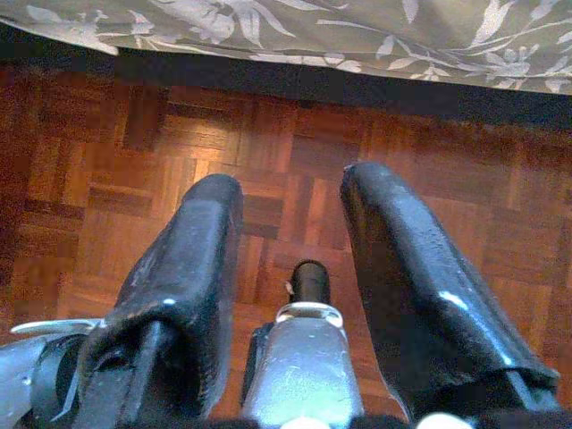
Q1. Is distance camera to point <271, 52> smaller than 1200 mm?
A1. yes

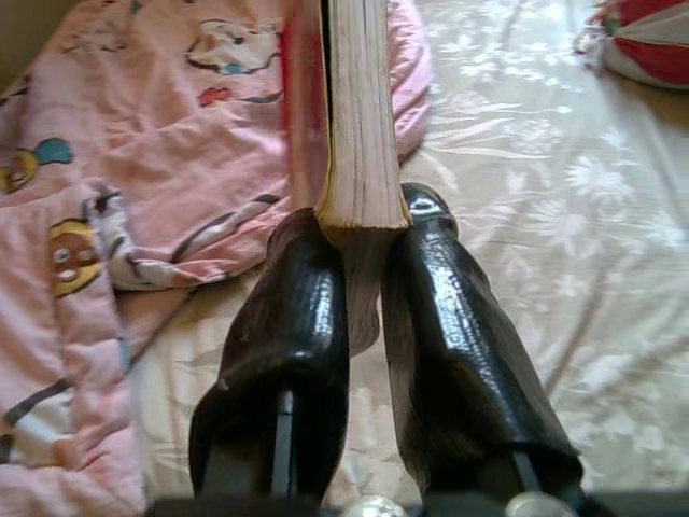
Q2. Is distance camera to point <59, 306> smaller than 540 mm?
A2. yes

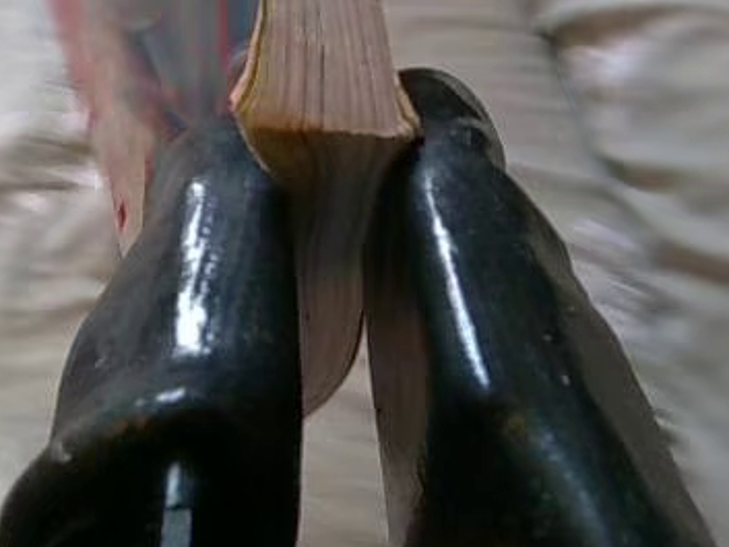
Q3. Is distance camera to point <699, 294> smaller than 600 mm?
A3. yes

